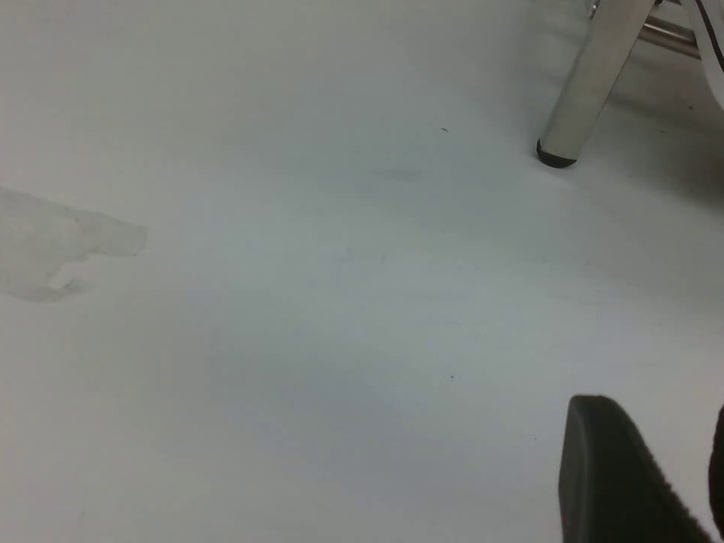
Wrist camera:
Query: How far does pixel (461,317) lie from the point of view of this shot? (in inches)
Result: I'd estimate 9.4 inches.
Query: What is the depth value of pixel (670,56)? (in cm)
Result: 43.6 centimeters from the camera.
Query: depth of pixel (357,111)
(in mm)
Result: It's roughly 308 millimeters from the lens.
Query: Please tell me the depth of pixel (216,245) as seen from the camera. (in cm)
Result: It's roughly 23.5 centimeters from the lens.
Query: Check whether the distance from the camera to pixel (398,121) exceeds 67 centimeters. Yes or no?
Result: No.
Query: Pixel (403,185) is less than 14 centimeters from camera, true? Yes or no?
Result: No.
